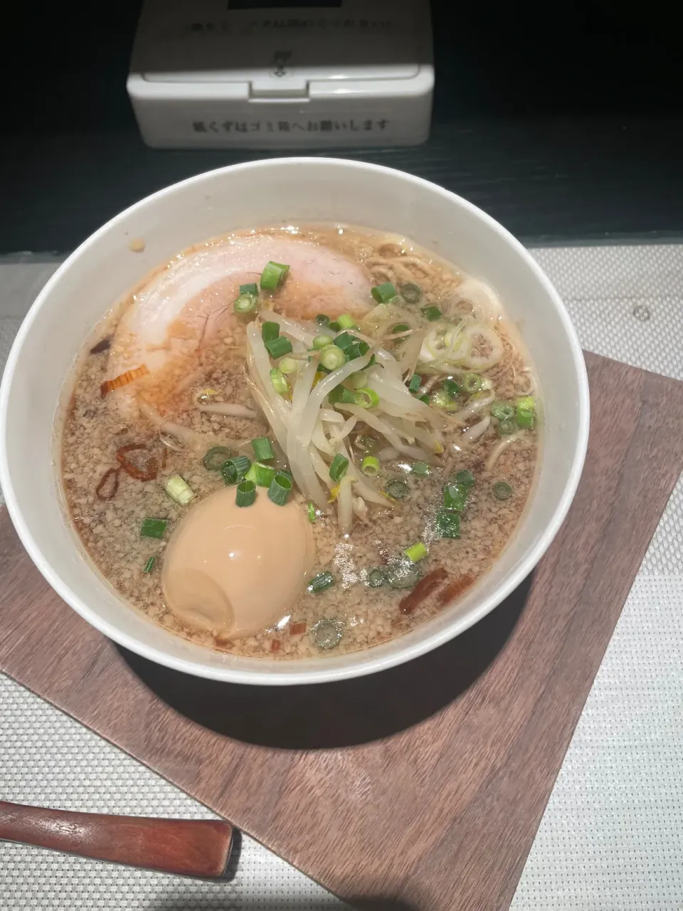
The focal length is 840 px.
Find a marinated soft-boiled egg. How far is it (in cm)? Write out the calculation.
Pixel: (237, 564)
Opposite edges: (171, 608), (307, 518)
Span in pixels = sqrt((307 - 171)^2 + (608 - 518)^2) = 163 px
Actual span: about 5.2 cm
Distance = focal length * actual span / span in pixels = 840 * 5.2 / 163 = 26.8 cm
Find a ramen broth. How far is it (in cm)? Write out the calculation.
Pixel: (299, 441)
Opposite edges: (65, 495), (536, 386)
Span in pixels = sqrt((536 - 65)^2 + (495 - 386)^2) = 483 px
Actual span: about 16.6 cm
Distance = focal length * actual span / span in pixels = 840 * 16.6 / 483 = 28.9 cm
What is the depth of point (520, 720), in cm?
28.3
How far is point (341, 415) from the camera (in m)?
0.283
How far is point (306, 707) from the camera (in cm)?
28.3
